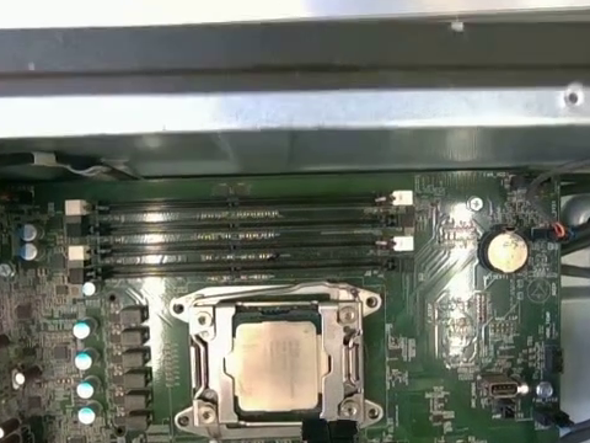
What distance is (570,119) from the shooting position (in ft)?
0.299

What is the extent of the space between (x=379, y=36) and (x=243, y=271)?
0.162m

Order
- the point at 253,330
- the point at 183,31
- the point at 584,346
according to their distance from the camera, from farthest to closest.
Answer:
the point at 584,346
the point at 253,330
the point at 183,31

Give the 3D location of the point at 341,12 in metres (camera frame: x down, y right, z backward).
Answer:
(-0.036, 0.008, -0.086)

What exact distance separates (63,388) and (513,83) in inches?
9.27

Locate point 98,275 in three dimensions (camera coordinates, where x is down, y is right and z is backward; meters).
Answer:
(0.025, -0.091, -0.226)

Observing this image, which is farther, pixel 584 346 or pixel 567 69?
pixel 584 346

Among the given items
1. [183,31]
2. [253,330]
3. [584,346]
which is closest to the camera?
[183,31]

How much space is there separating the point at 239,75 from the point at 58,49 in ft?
0.103

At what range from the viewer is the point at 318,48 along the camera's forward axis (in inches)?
3.45

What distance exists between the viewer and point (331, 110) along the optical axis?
0.089 metres

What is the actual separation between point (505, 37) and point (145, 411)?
221 mm

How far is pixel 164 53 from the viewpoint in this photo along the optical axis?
87 millimetres

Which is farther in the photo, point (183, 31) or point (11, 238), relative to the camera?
point (11, 238)

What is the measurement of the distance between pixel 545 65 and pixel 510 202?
16.4 centimetres

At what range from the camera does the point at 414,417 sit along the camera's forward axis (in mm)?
238

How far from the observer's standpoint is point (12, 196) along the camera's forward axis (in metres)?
0.234

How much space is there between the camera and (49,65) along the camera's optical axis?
8.7 centimetres

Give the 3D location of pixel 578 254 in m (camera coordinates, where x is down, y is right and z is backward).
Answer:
(0.017, 0.152, -0.258)

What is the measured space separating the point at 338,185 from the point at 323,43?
150 mm

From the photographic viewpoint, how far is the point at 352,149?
7.06 inches

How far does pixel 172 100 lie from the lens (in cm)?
8.8
